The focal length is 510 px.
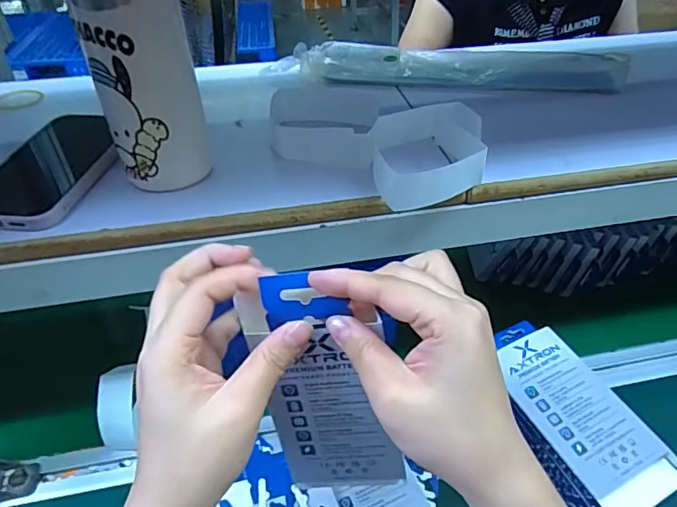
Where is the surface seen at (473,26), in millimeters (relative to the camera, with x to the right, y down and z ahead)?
(257, -433, 969)

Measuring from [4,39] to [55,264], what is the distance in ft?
1.243

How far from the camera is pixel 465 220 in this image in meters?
0.431

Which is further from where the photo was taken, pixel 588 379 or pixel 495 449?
pixel 588 379

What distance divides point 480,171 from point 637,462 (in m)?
0.250

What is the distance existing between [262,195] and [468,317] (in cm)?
21.3

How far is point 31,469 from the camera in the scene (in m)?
0.460

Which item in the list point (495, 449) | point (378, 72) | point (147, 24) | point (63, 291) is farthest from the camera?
point (378, 72)

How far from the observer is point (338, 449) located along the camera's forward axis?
336mm

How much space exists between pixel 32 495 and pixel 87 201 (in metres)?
0.270

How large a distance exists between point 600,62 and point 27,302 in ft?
1.775

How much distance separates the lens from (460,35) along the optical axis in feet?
3.211

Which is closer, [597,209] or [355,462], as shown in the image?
[355,462]

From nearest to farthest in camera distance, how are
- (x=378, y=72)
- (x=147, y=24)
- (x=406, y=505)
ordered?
(x=147, y=24), (x=406, y=505), (x=378, y=72)

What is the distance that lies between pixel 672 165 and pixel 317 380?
32.2 cm

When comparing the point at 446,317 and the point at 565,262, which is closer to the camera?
the point at 446,317

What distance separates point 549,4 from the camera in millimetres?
975

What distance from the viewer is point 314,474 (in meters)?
0.349

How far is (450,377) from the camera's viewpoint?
0.230 meters

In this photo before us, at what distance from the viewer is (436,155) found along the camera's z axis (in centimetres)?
41.8

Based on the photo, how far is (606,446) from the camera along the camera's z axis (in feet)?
1.279

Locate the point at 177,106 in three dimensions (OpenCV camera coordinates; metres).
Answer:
(-0.113, -0.103, 0.365)

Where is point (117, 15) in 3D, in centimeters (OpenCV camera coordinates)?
(-12.6, -13.7, 30.0)
